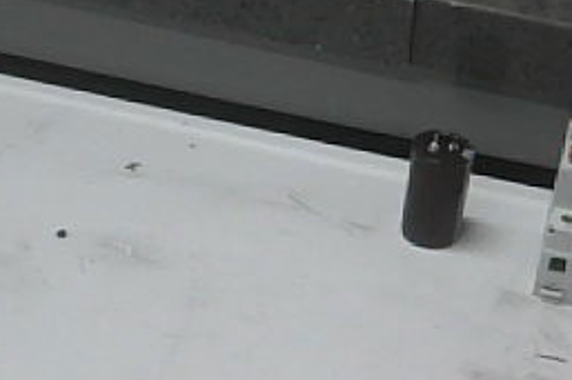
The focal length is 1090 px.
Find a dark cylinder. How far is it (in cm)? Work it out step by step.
Location: (441, 158)
Opposite edges: (426, 245), (445, 133)
Span in pixels = √((445 - 426)² + (245 - 133)²) = 114 px
True span ≈ 5.6 cm
Distance = focal length × true span / span in pixels = 1090 × 5.6 / 114 = 53.5 cm
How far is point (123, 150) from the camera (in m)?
0.576
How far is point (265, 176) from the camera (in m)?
0.572
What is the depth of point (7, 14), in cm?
59.8
